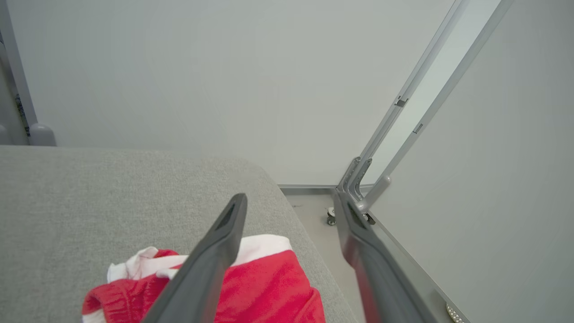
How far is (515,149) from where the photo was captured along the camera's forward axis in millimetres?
507

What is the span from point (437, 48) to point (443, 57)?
0.039 metres

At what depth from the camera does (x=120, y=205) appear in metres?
0.234

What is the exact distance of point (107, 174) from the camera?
0.868 ft

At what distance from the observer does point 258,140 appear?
2.334ft

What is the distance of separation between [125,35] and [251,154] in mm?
434

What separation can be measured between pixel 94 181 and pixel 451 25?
37.75 inches

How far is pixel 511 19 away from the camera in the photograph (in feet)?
1.728

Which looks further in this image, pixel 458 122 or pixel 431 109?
pixel 431 109

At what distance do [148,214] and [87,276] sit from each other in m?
0.075

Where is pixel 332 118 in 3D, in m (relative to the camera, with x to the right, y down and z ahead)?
(0.159, -0.149, 0.773)

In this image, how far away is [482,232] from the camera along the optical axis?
553mm

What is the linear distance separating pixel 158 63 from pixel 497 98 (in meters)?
0.822

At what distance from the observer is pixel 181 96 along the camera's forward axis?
539 millimetres

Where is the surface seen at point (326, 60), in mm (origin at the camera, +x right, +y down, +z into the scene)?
(115, -285, 628)

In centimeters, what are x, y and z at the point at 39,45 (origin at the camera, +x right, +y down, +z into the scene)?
(-44.9, -21.2, 37.7)

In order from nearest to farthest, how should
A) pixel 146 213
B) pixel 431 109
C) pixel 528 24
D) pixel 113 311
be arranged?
pixel 113 311
pixel 146 213
pixel 528 24
pixel 431 109

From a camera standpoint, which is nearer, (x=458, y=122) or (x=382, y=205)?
(x=458, y=122)

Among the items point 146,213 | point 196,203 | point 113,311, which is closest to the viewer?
point 113,311

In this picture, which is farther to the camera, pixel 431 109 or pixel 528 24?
pixel 431 109

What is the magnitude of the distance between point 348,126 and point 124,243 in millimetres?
764

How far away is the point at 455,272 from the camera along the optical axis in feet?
1.984

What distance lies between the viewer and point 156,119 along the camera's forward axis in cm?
54.8
